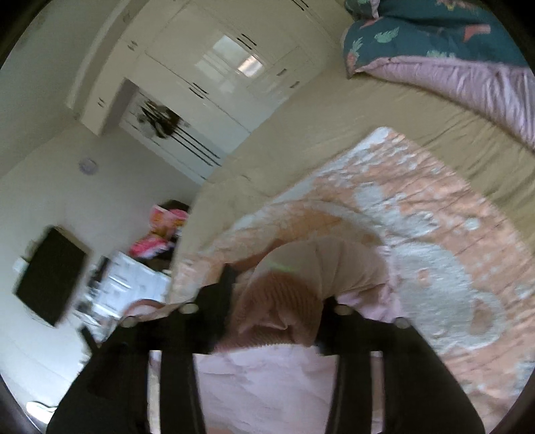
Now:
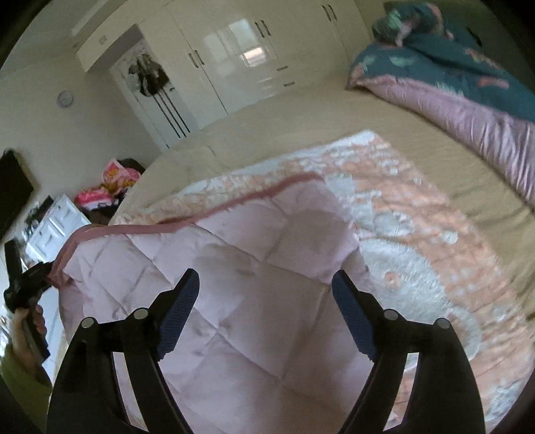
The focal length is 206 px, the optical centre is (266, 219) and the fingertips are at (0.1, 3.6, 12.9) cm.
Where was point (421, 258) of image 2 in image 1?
[447, 252]
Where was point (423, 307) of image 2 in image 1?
[451, 297]
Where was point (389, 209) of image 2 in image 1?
[414, 209]
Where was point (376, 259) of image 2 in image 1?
[408, 262]
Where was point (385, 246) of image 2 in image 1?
[414, 248]
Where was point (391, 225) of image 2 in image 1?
[418, 226]
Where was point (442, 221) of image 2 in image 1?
[462, 209]
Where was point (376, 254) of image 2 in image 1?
[408, 258]
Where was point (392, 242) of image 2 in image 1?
[420, 243]
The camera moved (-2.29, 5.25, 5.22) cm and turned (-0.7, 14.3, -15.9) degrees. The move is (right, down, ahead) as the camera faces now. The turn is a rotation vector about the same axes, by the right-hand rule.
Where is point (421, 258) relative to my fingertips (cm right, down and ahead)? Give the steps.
In image 1: (447, 252)
Lens distortion: too large to triangulate
Estimated depth: about 19.9 cm
Right of the camera: about 19.5 cm
Down from the camera: about 5.0 cm
From the fingertips = (right, down, depth) - fingertips = (19.5, 5.0, 19.9) - (0.1, 3.6, 12.9) = (19.4, 1.4, 7.0) cm
Between the fingers? no
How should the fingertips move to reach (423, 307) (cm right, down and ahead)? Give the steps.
In image 1: (451, 297)
Lens distortion: too large to triangulate
Estimated depth: about 15.9 cm
Right of the camera: about 17.2 cm
Down from the camera: about 9.6 cm
From the fingertips = (right, down, depth) - fingertips = (17.2, 9.6, 15.9) - (0.1, 3.6, 12.9) = (17.1, 6.0, 3.0) cm
Between the fingers? no
